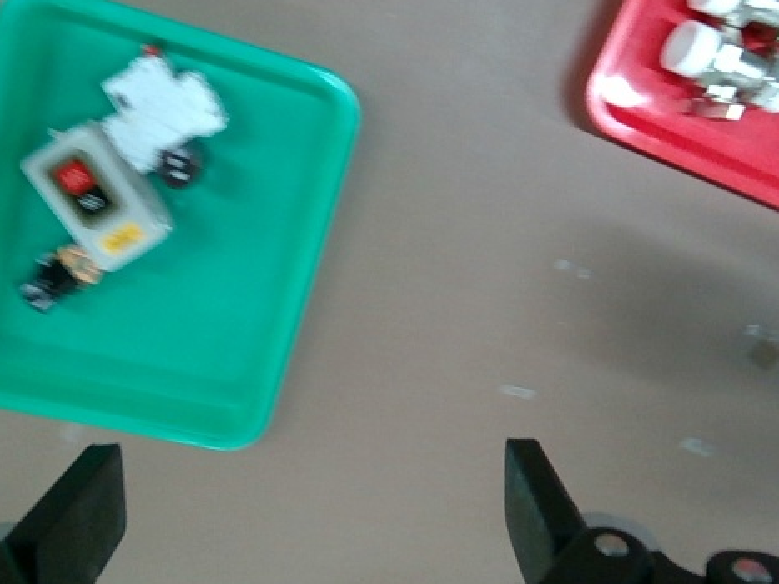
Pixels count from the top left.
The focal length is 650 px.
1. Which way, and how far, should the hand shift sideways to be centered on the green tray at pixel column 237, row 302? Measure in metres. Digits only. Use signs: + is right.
-0.092
